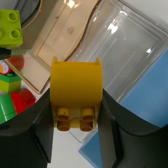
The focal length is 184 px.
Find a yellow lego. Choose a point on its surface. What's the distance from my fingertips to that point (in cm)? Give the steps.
Where the fingertips would meet: at (76, 91), depth: about 14.9 cm
Yellow lego: at (76, 83), depth: about 11.1 cm
Forward = object depth - fingertip depth = 11.1 - 14.9 = -3.8 cm
Right of the fingertips: about 0.1 cm
Down from the fingertips: about -1.0 cm
Total distance = sqrt(forward^2 + right^2 + down^2) = sqrt((-3.8)^2 + 0.1^2 + (-1.0)^2) = 3.9 cm
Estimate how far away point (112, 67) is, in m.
0.26
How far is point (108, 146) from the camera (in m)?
0.09
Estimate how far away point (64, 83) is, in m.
0.11
